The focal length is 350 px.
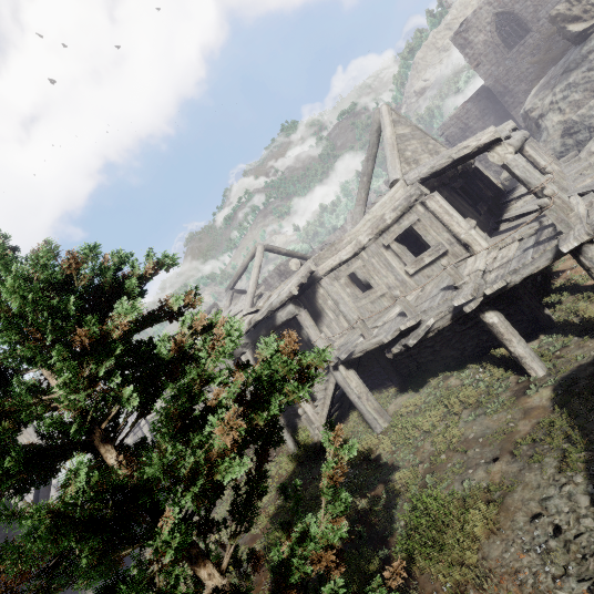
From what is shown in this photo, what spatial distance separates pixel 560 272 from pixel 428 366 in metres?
5.27

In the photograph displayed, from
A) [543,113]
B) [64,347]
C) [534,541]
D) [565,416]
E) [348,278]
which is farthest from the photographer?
[543,113]

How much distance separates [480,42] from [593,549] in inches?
1382

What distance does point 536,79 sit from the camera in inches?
1110

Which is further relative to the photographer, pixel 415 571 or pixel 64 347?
pixel 415 571

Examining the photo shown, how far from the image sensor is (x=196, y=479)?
230 cm

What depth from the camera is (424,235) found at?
36.1 feet

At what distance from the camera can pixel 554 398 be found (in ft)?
25.1

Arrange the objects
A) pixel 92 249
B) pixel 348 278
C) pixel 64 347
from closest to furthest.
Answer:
1. pixel 64 347
2. pixel 92 249
3. pixel 348 278

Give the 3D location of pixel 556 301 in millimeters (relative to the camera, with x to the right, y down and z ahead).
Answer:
(7518, 167, 10893)

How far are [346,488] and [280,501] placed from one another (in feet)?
11.2

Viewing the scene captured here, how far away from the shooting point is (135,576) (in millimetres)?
2890

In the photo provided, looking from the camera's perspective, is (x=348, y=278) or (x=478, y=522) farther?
(x=348, y=278)

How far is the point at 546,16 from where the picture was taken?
87.2ft

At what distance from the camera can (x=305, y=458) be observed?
13961 mm

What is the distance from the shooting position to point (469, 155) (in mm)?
9803

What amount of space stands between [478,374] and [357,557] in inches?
234

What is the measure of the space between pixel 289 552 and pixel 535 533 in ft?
12.1

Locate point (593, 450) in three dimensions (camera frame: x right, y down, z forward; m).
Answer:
(4.77, 2.50, 6.05)

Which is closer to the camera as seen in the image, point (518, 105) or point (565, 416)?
point (565, 416)

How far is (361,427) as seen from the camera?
12751 mm

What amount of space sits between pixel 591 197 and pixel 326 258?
7.36m

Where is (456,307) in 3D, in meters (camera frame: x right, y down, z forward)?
(3.80, 0.27, 8.85)
